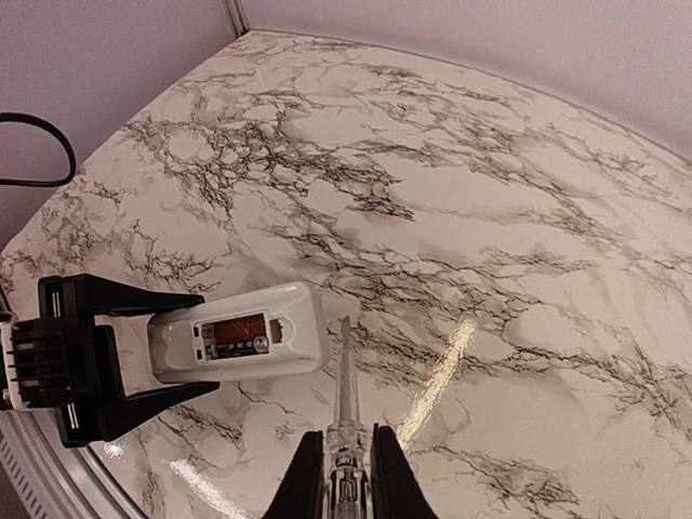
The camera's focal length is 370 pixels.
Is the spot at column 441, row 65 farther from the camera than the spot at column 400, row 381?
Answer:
yes
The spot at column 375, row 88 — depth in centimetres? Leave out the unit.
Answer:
51.0
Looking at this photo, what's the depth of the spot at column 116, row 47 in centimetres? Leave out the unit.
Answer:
54.2
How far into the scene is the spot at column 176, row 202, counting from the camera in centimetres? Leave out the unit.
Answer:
43.6
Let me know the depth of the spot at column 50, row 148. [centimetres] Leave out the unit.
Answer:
52.3
